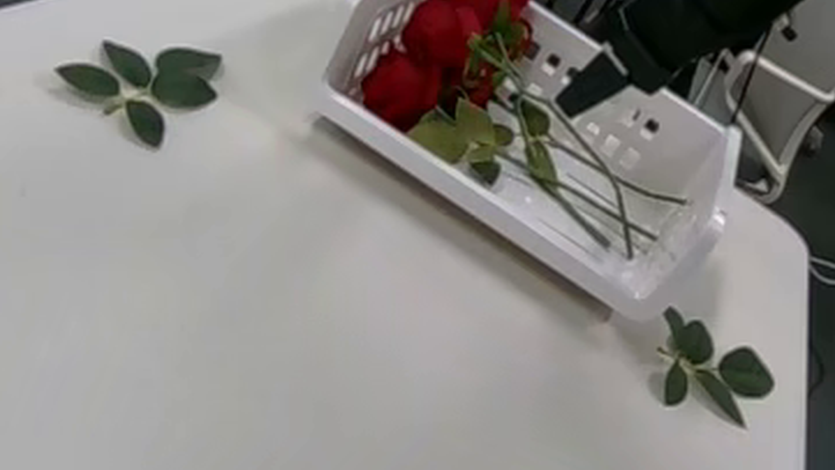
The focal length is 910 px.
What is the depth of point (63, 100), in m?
0.643
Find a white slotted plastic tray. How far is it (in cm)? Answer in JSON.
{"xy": [662, 144], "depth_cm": 96.0}
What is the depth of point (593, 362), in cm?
71.2
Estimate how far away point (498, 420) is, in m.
0.610
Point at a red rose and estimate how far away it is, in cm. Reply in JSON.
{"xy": [398, 91], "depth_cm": 78.5}
